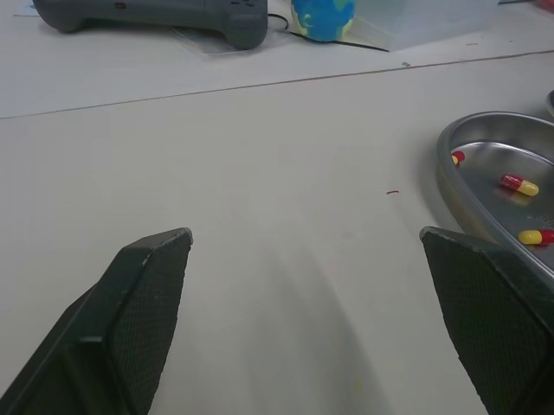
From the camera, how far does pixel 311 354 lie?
5.05 inches

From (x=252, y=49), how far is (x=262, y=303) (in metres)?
0.259

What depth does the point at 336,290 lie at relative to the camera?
148mm

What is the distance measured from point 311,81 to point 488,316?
24.6cm

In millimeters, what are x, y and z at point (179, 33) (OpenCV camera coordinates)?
(-98, -174, 335)

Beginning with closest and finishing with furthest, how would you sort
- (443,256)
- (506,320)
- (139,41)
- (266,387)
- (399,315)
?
1. (506,320)
2. (443,256)
3. (266,387)
4. (399,315)
5. (139,41)

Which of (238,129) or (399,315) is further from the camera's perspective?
(238,129)

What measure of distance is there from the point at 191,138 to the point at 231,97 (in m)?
0.059

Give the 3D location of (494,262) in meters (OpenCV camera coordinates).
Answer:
(0.044, 0.011, 0.069)

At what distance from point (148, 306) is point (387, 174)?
16.7 cm

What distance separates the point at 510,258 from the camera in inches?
2.78

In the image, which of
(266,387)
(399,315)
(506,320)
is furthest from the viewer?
(399,315)

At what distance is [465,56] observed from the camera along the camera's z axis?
1.113ft

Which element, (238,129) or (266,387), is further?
(238,129)

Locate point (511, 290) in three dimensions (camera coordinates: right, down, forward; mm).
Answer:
(44, 16, 64)

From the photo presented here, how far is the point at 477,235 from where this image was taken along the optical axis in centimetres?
16.5

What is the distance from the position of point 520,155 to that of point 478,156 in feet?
0.104

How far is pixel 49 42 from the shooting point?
0.308m

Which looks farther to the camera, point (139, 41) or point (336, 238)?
point (139, 41)

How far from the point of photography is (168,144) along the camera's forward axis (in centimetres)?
21.2

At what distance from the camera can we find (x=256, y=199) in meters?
0.183

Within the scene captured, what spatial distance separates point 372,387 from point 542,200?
165mm

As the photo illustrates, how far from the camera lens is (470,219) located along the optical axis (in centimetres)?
16.7
